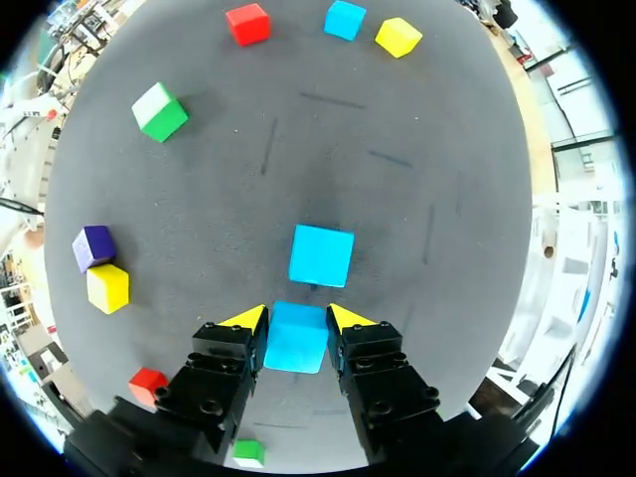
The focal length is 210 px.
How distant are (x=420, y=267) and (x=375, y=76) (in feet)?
0.530

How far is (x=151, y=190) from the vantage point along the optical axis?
0.128 metres

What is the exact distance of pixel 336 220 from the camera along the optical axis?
0.137 meters

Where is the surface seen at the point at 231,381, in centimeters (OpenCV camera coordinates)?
(-2.4, 4.8, 5.2)

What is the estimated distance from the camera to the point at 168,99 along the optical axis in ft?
0.316

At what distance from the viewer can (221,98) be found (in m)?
0.128

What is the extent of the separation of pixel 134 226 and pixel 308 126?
155 mm

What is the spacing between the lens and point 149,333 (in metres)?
0.132

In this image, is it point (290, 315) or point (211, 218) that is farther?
point (211, 218)

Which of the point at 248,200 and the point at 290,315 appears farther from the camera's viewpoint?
the point at 248,200

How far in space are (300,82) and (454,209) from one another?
0.159 metres

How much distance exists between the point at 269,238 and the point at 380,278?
0.082 metres

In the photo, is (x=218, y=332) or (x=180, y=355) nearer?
(x=218, y=332)

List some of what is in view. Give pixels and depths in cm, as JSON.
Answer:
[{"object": "held blue cube", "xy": [295, 342], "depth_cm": 8.9}]

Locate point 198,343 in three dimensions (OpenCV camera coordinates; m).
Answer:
(-0.038, 0.040, 0.061)

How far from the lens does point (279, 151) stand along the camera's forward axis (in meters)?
0.133

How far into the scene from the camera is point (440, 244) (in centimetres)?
14.3

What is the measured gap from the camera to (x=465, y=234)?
144 mm
